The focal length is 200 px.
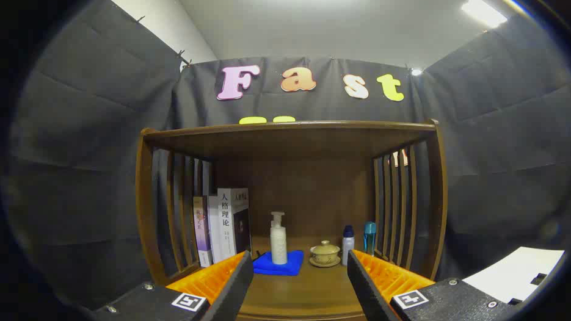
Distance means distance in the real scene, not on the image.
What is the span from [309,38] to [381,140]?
2284mm

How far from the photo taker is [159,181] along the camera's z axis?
89.7 cm

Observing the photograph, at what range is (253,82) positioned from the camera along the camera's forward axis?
1162 millimetres

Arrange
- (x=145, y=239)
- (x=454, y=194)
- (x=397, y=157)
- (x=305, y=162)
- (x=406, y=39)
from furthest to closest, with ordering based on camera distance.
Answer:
(x=406, y=39) > (x=454, y=194) > (x=305, y=162) > (x=397, y=157) > (x=145, y=239)

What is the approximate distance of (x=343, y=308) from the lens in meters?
0.26

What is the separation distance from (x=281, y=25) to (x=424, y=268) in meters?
2.56

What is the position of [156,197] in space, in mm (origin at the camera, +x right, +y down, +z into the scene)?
(-669, 207, 861)

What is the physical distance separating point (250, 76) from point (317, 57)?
50.6cm

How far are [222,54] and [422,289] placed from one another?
2983mm

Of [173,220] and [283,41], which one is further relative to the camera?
[283,41]

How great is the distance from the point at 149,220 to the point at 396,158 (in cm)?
59.4

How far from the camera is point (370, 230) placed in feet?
1.61

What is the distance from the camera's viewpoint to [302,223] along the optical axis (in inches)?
23.90

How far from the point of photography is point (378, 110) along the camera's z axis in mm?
1125

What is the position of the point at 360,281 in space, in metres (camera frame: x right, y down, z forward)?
(0.046, 0.086, 0.096)

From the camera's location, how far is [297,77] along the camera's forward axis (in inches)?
46.06

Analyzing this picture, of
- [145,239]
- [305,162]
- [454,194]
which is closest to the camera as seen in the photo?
[145,239]

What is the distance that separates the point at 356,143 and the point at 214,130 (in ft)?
0.92

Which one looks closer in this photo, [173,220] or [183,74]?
[173,220]

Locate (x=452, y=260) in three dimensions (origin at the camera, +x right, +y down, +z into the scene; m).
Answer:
(0.991, 0.681, 0.719)

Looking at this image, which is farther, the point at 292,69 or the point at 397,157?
the point at 292,69

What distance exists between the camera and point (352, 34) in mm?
1783

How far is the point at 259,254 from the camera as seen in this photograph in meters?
0.58
